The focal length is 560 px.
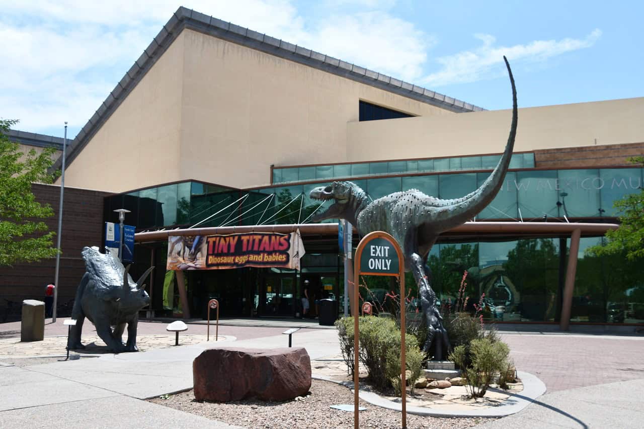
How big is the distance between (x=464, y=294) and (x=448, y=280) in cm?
83

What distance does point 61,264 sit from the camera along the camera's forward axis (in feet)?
95.2

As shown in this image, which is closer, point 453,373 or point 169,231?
point 453,373

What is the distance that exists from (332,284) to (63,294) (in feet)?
46.9

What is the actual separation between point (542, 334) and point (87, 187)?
112 ft

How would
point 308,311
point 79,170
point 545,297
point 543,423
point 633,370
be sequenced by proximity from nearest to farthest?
point 543,423, point 633,370, point 545,297, point 308,311, point 79,170

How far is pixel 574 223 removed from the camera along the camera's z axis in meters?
19.9

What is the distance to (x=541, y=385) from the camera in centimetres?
813

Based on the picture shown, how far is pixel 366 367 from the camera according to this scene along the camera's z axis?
27.2 feet

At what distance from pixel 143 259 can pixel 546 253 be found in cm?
1925

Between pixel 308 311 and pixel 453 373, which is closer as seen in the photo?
pixel 453 373

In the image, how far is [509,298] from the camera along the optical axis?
21.6 m

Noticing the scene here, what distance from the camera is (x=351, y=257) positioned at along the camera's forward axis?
1923 cm

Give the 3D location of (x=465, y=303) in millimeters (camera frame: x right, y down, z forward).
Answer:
(2305, 1429, 9023)

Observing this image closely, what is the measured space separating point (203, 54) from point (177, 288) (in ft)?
44.0

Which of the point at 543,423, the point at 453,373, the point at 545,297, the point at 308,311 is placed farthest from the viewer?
the point at 308,311

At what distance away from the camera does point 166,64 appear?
32.7 metres

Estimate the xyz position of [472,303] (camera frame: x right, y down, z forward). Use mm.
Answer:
(5805, 3411, 21656)

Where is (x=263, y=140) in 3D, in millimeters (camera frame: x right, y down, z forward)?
(-3473, -4412, 33312)

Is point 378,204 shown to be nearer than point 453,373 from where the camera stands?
No

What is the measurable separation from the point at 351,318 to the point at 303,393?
2076mm

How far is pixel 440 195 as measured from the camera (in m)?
22.2

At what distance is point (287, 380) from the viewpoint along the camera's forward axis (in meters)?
7.02
